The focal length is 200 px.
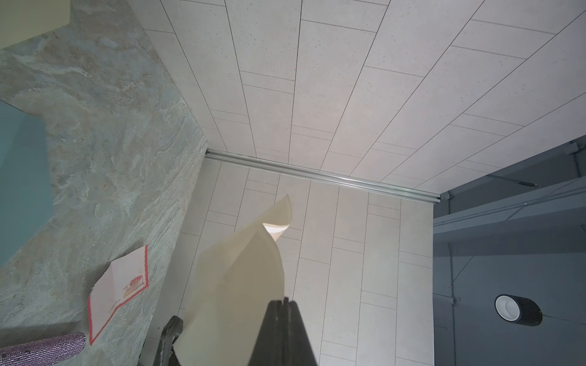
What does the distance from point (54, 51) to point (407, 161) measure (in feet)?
2.598

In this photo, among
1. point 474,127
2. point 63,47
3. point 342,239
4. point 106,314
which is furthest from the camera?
point 342,239

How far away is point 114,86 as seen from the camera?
371 millimetres

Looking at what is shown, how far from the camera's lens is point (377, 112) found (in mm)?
486

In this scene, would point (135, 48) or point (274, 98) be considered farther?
point (274, 98)

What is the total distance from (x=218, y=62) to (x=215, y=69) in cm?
2.4

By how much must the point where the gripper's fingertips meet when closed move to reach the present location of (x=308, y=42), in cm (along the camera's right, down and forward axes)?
(4.4, -30.9, 28.1)

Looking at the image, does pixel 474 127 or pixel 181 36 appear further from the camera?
pixel 474 127

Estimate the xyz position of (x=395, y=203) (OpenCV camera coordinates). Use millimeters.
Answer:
(432, 41, 794)

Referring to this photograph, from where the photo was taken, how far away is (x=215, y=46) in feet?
1.386

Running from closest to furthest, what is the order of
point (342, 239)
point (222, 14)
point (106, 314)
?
point (222, 14)
point (106, 314)
point (342, 239)

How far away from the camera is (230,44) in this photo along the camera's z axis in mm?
412

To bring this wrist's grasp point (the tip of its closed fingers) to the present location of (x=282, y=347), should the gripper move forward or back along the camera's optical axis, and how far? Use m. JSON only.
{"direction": "back", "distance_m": 0.029}

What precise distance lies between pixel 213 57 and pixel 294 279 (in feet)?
2.147

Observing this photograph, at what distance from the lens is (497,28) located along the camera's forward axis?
0.302m

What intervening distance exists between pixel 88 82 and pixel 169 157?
0.822ft

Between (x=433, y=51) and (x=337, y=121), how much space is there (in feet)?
0.754

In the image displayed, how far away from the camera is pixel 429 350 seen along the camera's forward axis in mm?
668

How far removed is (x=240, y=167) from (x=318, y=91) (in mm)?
458

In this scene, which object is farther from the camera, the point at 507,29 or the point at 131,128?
the point at 131,128

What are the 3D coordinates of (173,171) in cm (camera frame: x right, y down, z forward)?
(-32.2, -5.8, 59.3)

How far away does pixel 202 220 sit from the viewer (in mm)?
770

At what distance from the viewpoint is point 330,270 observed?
0.728 meters

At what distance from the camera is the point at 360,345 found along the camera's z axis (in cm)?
66.9

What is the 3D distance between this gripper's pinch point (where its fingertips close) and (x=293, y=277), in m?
0.668

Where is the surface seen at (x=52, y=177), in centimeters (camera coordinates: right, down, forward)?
(-34.5, -2.2, 30.2)

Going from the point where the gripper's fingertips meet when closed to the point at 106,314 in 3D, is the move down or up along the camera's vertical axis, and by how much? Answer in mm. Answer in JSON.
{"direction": "down", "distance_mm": 196}
